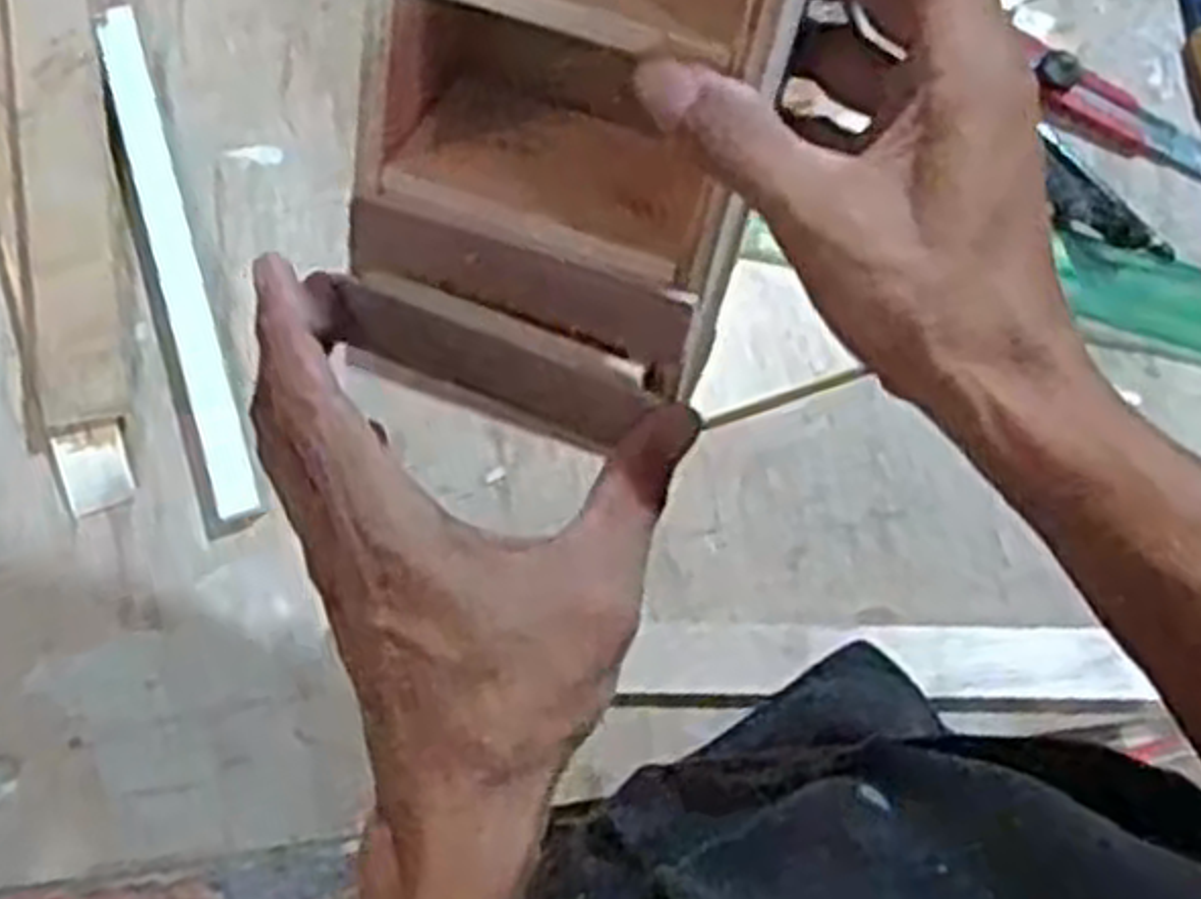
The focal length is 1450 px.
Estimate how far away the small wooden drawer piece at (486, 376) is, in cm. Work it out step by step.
Edges: (306, 281), (656, 414)
Real span ≈ 11.4 cm
Apparent span = √((656 − 306)² + (414 − 281)²) = 374 px
Depth = focal length × real span / apparent span = 1450 × 11.4 / 374 = 44.2 cm
